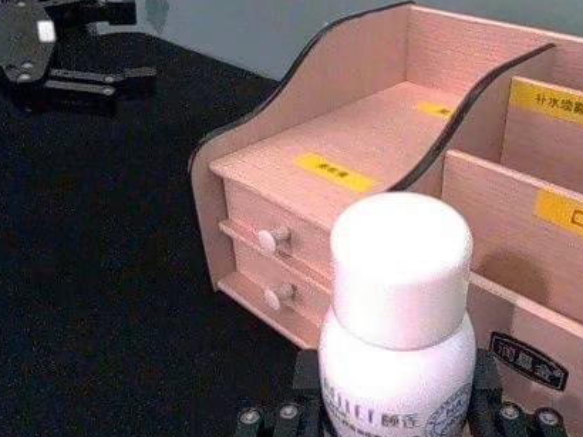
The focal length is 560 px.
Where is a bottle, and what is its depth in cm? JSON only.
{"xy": [396, 342], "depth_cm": 12.6}
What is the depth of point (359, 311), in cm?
12.5
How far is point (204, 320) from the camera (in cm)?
31.8
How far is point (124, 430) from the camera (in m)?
0.258
